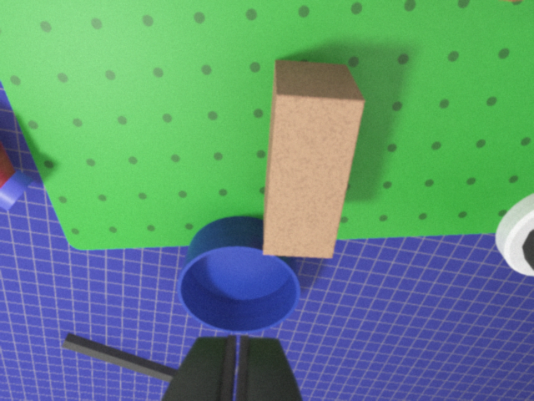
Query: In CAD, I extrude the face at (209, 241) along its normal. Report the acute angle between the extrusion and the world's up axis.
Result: approximately 88°
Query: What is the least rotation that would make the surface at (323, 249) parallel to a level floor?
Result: approximately 0°
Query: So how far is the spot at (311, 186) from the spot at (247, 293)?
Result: approximately 18.7 centimeters
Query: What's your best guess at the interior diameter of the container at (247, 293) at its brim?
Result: approximately 10.2 centimeters
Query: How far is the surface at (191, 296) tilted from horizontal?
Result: approximately 88°
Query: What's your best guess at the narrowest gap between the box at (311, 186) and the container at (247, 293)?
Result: approximately 1.8 centimeters
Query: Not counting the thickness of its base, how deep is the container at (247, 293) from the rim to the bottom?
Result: approximately 3.8 centimeters
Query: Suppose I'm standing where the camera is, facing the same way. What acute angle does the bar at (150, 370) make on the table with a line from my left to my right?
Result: approximately 31°
